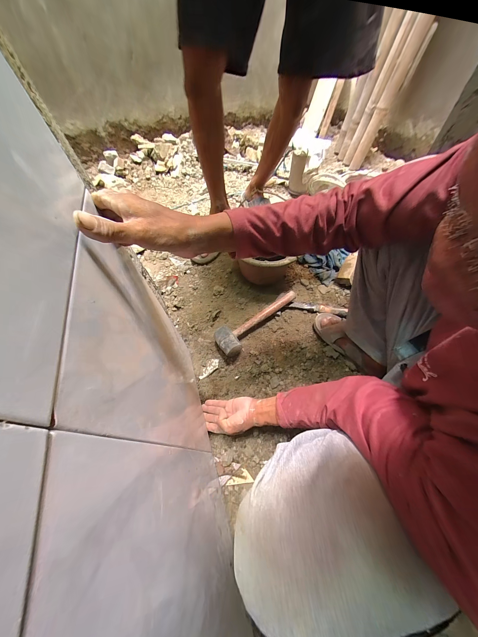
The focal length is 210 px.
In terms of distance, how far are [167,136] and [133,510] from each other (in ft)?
5.950

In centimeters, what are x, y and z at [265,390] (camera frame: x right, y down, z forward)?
(7.6, 20.5, 60.6)

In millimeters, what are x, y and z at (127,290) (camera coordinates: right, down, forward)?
(-159, -39, 303)

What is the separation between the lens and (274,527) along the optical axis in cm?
17.0

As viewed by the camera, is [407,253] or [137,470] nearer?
[137,470]

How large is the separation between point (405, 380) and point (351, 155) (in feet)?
4.627

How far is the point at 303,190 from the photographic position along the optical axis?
45.19 inches

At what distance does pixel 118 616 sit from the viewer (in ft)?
0.392

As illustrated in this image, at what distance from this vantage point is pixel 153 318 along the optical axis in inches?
15.47

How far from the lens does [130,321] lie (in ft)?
0.908

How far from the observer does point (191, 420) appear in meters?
0.543

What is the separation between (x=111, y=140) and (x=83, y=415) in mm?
1875

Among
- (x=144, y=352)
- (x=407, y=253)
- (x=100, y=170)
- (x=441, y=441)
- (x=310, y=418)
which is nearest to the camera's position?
(x=441, y=441)

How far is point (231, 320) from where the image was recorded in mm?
730

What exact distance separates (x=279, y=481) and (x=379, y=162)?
1639 millimetres

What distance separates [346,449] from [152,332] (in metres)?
0.323

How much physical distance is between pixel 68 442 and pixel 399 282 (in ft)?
1.562

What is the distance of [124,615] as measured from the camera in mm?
123

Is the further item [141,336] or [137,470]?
[141,336]

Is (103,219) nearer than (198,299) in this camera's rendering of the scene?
Yes

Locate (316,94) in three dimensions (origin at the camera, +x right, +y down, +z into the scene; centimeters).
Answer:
(40.8, -118.3, 112.2)

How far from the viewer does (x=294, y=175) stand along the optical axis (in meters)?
1.065

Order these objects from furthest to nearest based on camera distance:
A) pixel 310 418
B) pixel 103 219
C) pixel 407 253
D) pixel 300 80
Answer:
pixel 300 80 > pixel 310 418 > pixel 407 253 > pixel 103 219
